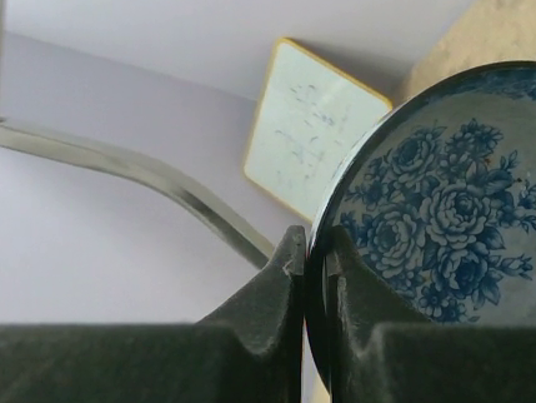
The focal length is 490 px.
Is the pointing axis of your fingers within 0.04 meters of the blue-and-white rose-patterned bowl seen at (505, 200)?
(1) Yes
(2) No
(2)
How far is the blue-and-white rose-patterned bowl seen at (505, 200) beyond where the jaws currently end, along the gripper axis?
0.018 meters
